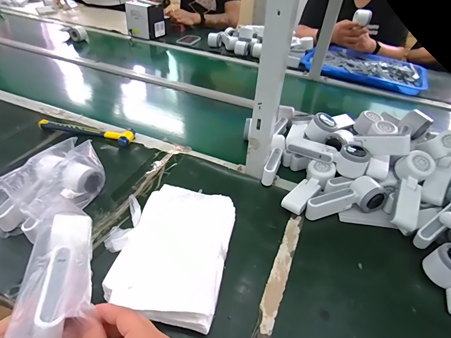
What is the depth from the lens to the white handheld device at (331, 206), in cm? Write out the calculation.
Edge pixels: (305, 212), (356, 195)
Physical size across the line of sight: about 10.5 cm
Size in the image = sqrt((356 - 305)^2 + (212 - 195)^2) = 54 px
Focal length: about 290 px
Depth = focal length * physical size / size in the image = 290 * 10.5 / 54 = 56.4 cm
